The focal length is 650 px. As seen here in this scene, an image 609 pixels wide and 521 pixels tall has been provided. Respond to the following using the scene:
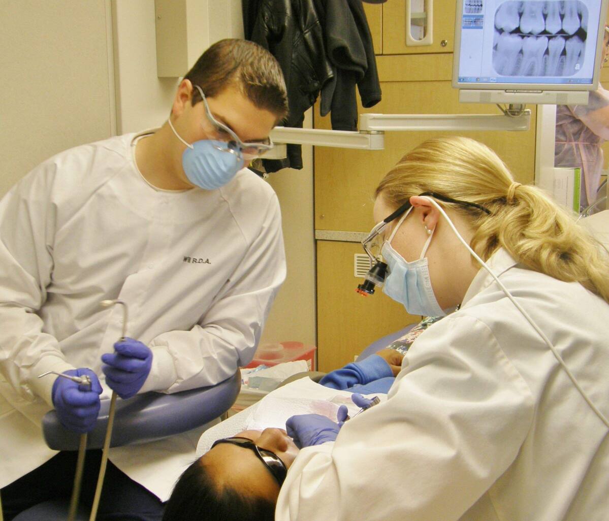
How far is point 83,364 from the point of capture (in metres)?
1.67

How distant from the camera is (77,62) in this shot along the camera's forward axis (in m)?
2.07

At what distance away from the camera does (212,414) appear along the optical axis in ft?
5.34

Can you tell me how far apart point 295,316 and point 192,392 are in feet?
7.08

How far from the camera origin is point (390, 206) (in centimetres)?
137

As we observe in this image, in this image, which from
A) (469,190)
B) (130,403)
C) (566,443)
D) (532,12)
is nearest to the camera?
(566,443)

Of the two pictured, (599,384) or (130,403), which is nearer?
(599,384)

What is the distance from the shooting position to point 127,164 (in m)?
1.75

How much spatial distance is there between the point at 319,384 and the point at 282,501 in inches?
40.2

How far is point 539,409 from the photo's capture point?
1010 mm

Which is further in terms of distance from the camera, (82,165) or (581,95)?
(581,95)

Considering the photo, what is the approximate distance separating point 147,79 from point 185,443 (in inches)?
51.7

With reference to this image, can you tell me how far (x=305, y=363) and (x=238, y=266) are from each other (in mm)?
1164

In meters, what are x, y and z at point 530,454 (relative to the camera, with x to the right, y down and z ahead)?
(0.35, 0.30, 1.01)

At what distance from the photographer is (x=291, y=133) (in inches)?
91.4

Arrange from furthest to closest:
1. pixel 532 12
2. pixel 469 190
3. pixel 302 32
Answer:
pixel 302 32 → pixel 532 12 → pixel 469 190

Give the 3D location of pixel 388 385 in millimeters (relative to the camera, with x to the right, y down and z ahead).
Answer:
(271, 405, 2090)

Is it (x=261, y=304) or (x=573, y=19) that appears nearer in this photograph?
(x=261, y=304)

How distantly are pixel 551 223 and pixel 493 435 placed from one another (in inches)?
16.7

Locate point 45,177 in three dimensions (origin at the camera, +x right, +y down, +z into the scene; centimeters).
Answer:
(-67, -21, 167)

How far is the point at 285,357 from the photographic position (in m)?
3.35

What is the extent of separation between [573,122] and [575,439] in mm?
2831

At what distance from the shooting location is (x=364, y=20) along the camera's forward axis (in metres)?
3.04
